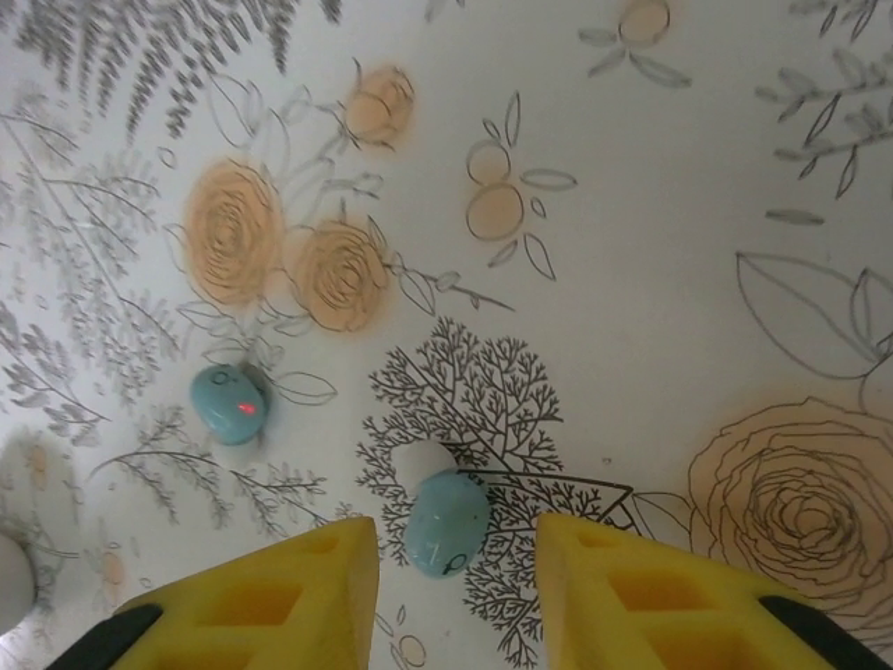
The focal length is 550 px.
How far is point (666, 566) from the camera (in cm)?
7.1
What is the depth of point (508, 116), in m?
0.11
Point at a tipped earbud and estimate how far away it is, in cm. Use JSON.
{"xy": [447, 524], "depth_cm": 10.5}
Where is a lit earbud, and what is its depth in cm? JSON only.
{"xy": [226, 402], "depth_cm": 13.7}
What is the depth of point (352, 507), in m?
0.13
